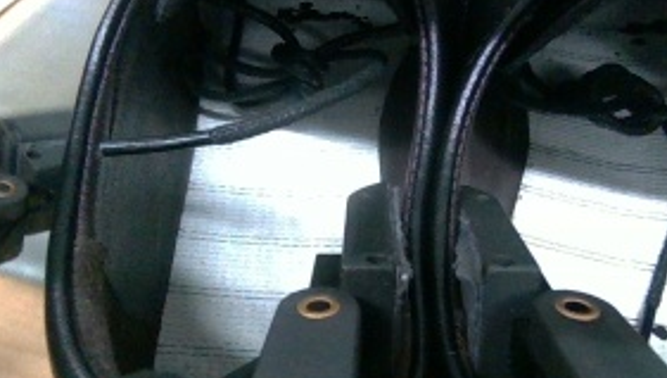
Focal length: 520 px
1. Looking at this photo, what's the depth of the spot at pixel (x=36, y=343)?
0.203 meters
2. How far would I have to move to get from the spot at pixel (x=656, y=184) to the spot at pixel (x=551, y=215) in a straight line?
0.048 meters
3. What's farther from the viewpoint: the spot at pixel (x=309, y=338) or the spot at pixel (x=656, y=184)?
The spot at pixel (x=656, y=184)
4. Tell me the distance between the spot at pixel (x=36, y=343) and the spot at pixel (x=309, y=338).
0.178 meters
